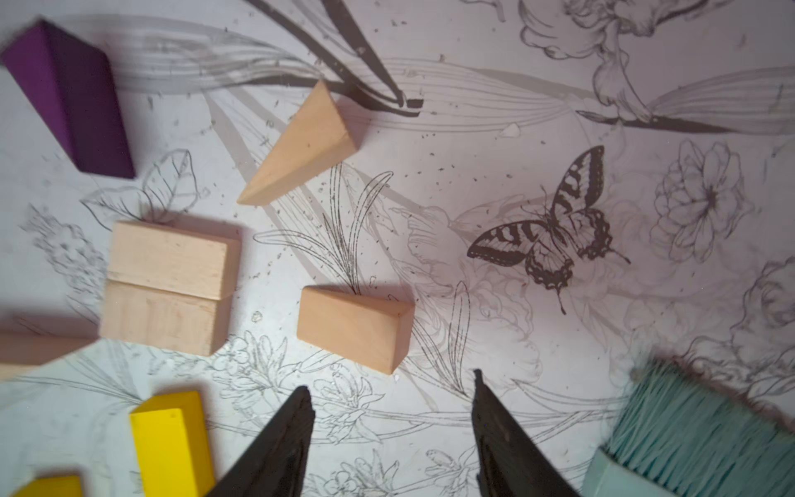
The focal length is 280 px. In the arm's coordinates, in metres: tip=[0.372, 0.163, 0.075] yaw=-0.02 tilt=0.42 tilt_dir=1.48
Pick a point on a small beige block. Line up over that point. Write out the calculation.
Small beige block: pixel (147, 316)
Going straight down, the gripper lands at: (389, 347)
Gap right in the picture ≈ -0.127 m
Gap up in the picture ≈ 0.011 m
Picture right, in the arm's axes = (cos(yaw), sin(yaw)) = (cos(-0.02), sin(-0.02)) = (1.000, -0.020)
Picture up, in the arm's axes = (-sin(yaw), cos(yaw)) = (0.020, 1.000)
Move = gap right × picture right + gap up × picture up = -0.127 × (1.000, -0.020) + 0.011 × (0.020, 1.000) = (-0.127, 0.014) m
Target = tip + move = (0.372, 0.163) + (-0.127, 0.014) = (0.245, 0.177) m
Distance to move = √((-0.127)² + 0.014²) = 0.128 m
Lined up to begin with (within 0.02 m)? 0.128 ≥ 0.02, so no
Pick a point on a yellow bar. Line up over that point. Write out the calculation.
Yellow bar: pixel (169, 432)
Going straight down, the gripper lands at: (389, 347)
Gap right in the picture ≈ -0.118 m
Gap up in the picture ≈ -0.048 m
Picture right, in the arm's axes = (cos(yaw), sin(yaw)) = (cos(-0.02), sin(-0.02)) = (1.000, -0.020)
Picture up, in the arm's axes = (-sin(yaw), cos(yaw)) = (0.020, 1.000)
Move = gap right × picture right + gap up × picture up = -0.118 × (1.000, -0.020) + (-0.048) × (0.020, 1.000) = (-0.119, -0.046) m
Target = tip + move = (0.372, 0.163) + (-0.119, -0.046) = (0.253, 0.117) m
Distance to move = √((-0.119)² + (-0.046)²) = 0.128 m
Lined up to begin with (within 0.02 m)? 0.128 ≥ 0.02, so no
